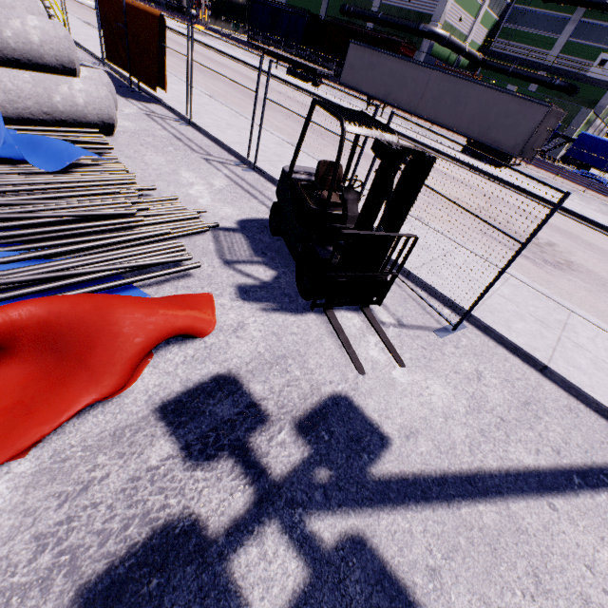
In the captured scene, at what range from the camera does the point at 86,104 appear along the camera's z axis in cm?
627

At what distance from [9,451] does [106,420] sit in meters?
0.59

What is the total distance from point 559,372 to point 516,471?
2.11 meters

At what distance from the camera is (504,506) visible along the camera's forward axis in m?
2.90

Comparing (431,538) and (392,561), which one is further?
(431,538)

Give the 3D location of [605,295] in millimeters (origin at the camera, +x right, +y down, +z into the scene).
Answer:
(7945, -213, 8008)

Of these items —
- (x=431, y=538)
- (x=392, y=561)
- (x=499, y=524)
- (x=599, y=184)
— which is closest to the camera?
(x=392, y=561)

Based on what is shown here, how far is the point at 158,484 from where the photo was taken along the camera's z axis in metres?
2.32

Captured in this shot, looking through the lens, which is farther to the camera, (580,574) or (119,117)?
(119,117)

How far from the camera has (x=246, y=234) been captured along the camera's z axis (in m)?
5.35

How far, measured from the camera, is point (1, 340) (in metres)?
2.44

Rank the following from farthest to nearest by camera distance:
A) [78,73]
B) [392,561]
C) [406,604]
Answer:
[78,73] → [392,561] → [406,604]

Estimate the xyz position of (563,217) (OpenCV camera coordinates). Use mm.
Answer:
(11966, -4003, 14000)

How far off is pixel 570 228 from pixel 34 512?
56.8 ft

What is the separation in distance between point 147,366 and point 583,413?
5582 mm

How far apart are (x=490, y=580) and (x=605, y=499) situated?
1937 mm

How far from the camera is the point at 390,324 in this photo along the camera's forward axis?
14.8ft

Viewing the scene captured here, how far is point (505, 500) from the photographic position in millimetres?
2951

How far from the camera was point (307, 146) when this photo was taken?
37.2 ft

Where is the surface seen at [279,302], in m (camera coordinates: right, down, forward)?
(-0.34, -0.02, 4.23)

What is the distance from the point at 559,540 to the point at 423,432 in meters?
1.41

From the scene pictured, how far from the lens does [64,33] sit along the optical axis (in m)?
5.96
